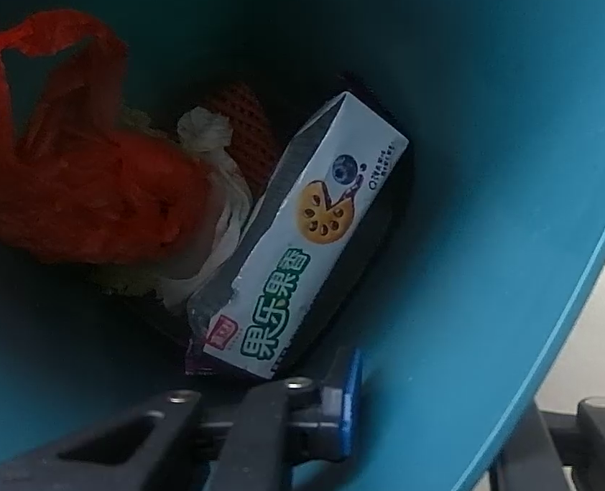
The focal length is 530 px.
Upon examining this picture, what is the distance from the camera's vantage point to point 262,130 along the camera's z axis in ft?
0.995

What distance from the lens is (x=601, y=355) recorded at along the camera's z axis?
1.168ft

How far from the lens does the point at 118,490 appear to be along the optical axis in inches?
2.48

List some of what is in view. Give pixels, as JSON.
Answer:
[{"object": "glossy biscuit box", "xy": [304, 252]}, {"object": "bin", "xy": [548, 51]}, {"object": "crumpled red bag", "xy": [74, 180]}]

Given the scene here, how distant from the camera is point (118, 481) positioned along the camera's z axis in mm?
65

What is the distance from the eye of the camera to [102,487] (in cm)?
6.3

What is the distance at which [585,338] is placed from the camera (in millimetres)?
358

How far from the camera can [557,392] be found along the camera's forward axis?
351 mm

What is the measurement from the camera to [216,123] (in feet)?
0.980
